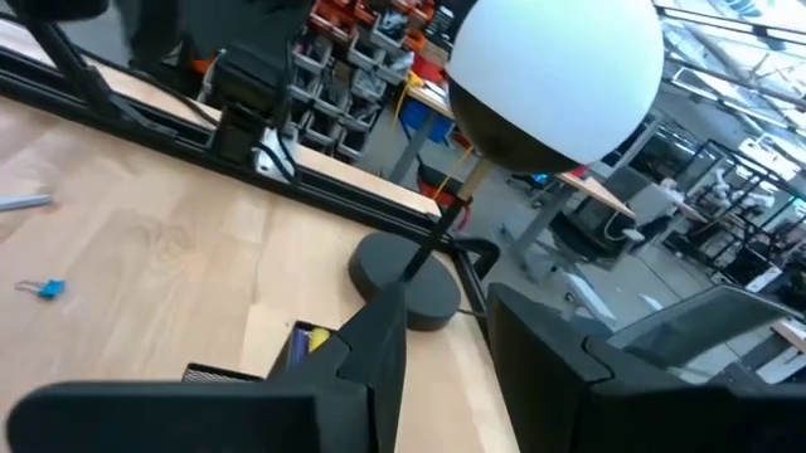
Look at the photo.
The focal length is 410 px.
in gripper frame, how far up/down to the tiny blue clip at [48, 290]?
0.088 meters down.
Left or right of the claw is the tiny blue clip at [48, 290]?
left
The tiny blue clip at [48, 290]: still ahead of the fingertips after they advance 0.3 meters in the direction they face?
No.
